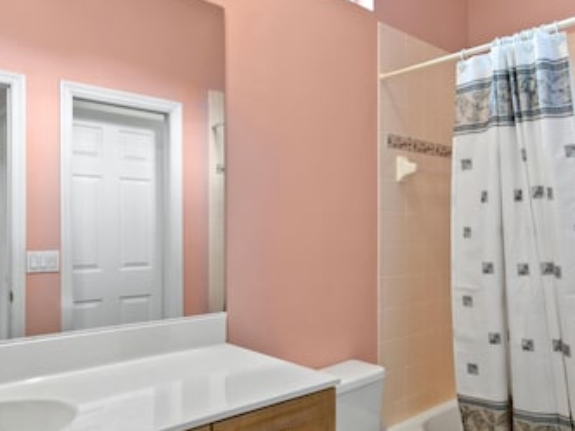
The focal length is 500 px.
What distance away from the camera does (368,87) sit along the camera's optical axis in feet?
7.02

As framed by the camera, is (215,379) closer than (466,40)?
Yes

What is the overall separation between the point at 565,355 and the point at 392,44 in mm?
1451

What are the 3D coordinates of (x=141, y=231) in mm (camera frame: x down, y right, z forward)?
(51, -428, 1493)

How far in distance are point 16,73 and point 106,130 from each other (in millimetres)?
248

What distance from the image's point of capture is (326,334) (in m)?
1.92

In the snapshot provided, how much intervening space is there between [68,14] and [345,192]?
1116 mm

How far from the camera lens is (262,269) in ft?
5.72

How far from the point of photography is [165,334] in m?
1.49

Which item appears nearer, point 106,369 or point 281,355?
point 106,369

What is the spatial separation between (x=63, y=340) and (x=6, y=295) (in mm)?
177

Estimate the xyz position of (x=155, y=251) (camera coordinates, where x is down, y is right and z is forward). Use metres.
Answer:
(0.11, -0.39, 1.51)

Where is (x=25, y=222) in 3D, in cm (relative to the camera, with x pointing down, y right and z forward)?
(2, -66, 129)

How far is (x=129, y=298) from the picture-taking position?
145cm

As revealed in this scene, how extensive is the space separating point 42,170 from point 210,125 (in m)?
0.52

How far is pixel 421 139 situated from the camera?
7.69ft

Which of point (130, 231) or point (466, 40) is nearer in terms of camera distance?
point (130, 231)

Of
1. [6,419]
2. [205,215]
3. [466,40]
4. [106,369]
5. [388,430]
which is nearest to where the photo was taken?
[6,419]

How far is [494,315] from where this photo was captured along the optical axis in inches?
70.4

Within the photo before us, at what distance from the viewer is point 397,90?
2.24 m

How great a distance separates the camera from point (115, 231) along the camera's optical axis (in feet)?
4.73

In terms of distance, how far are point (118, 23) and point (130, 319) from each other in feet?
2.76

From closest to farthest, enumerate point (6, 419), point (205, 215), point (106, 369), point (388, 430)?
point (6, 419) < point (106, 369) < point (205, 215) < point (388, 430)
